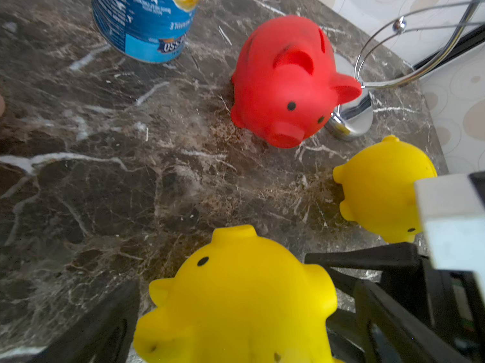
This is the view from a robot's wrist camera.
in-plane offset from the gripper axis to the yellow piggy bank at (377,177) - 15.3 cm right, 3.2 cm down.
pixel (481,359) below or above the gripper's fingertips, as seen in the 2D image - Below.
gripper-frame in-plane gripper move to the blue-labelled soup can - 7.7 cm left, 11.5 cm up.
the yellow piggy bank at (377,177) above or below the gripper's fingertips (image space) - Above.
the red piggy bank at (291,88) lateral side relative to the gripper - Right.
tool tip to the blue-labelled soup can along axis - 13.6 cm.
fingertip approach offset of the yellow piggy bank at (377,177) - 15.6 cm.
